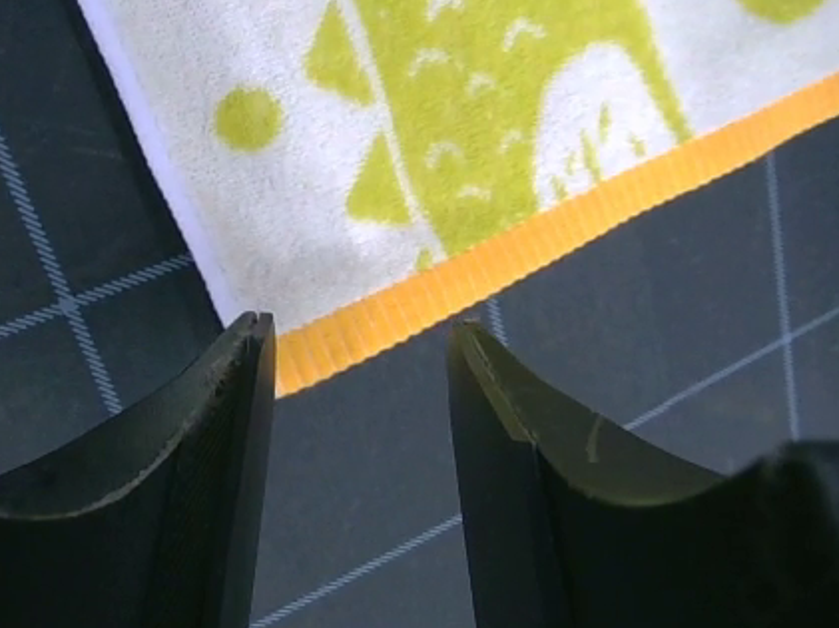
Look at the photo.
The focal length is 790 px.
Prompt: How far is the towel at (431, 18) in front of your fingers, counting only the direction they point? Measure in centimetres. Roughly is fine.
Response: 8cm from the fingertips.

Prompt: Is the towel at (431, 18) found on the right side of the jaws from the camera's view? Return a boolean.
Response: True

